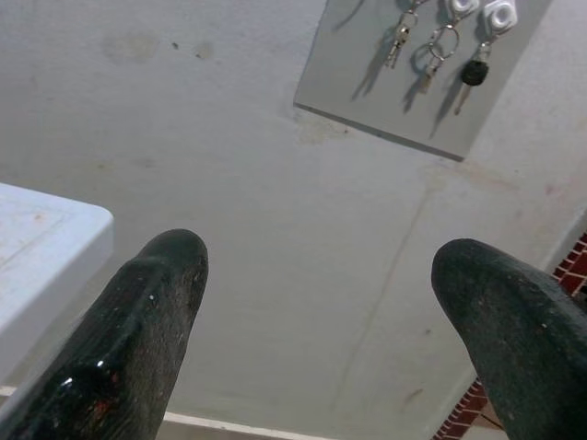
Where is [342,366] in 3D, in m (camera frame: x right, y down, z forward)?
(0.106, 0.321, 0.821)

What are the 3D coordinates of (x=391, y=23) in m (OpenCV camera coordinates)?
(0.136, -0.274, 0.517)

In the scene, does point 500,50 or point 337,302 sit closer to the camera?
point 500,50

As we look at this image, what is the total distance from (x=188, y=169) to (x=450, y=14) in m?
0.447

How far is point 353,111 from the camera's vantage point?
573 mm

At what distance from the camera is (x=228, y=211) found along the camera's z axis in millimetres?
645

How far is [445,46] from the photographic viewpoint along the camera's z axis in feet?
1.738

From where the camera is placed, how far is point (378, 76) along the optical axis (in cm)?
54.9

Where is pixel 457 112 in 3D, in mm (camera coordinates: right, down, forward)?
(255, -167, 578)

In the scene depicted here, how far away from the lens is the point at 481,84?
0.560 m

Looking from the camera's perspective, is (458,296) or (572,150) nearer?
(458,296)

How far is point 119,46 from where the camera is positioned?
0.528 meters

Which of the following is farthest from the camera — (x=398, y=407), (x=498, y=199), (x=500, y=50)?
(x=398, y=407)

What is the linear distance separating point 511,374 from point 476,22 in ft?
1.920

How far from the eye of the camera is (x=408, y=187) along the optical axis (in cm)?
63.8

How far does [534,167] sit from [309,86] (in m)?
0.413

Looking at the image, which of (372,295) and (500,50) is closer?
(500,50)

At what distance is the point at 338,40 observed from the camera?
1.732ft

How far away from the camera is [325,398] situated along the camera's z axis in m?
0.860

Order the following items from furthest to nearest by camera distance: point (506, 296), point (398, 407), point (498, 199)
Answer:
1. point (398, 407)
2. point (498, 199)
3. point (506, 296)

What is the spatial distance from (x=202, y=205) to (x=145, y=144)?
5.18 inches

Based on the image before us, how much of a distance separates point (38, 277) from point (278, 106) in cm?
40.7

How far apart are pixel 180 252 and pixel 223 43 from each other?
1.706 ft
